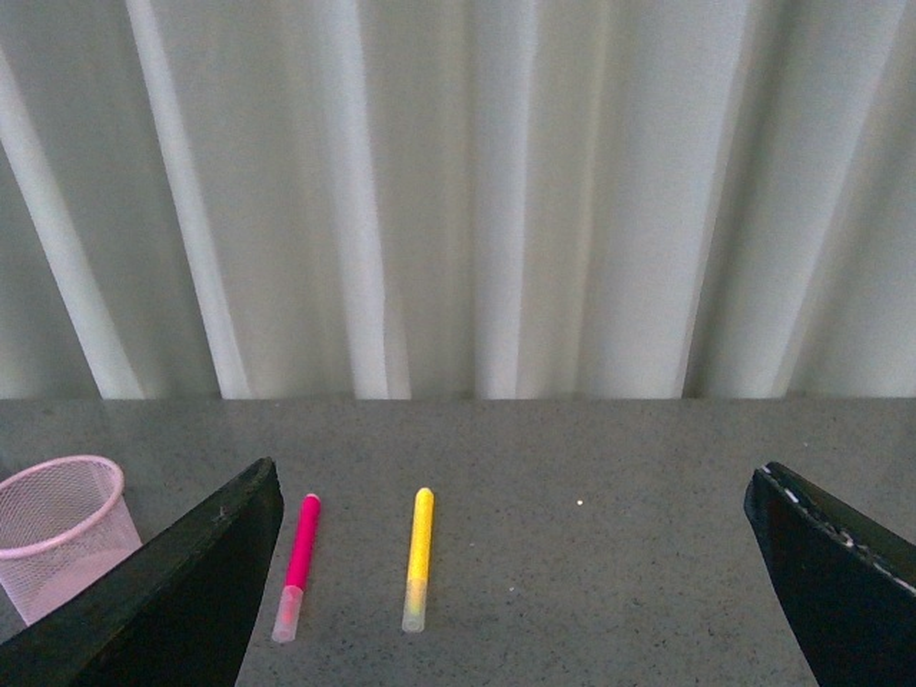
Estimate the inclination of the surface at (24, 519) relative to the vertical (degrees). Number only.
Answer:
24
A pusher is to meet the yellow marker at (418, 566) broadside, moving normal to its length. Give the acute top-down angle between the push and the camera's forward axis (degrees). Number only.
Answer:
89
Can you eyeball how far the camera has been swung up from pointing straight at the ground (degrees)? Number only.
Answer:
62
